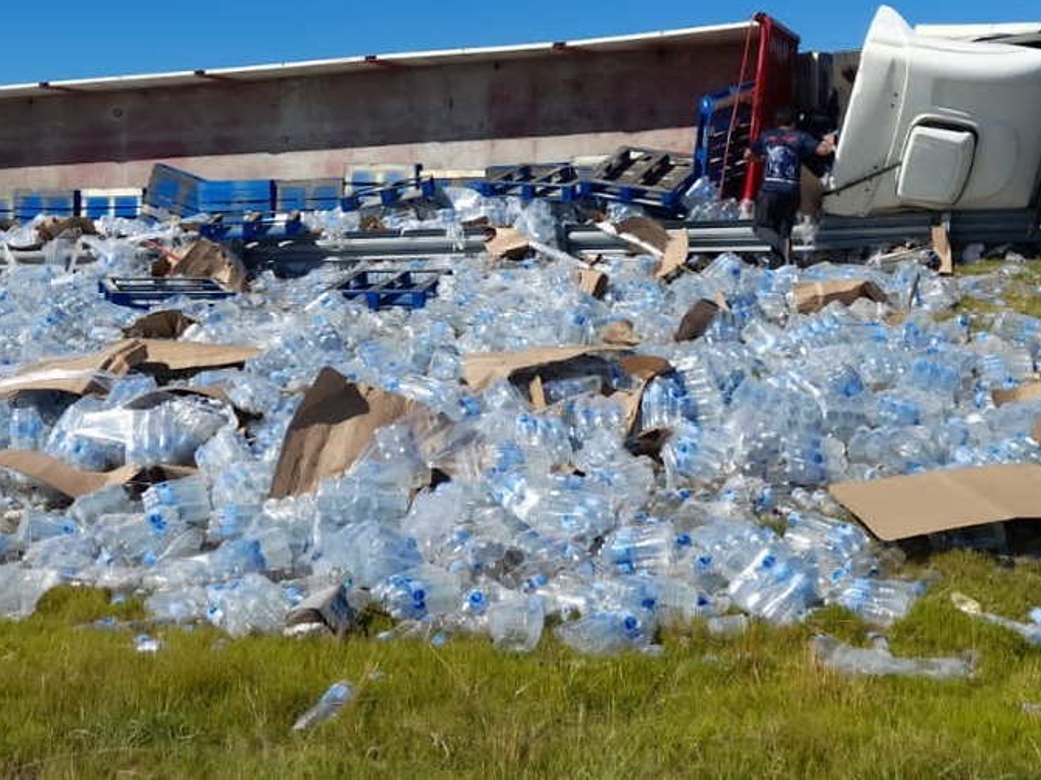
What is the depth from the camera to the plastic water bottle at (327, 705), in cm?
323.7
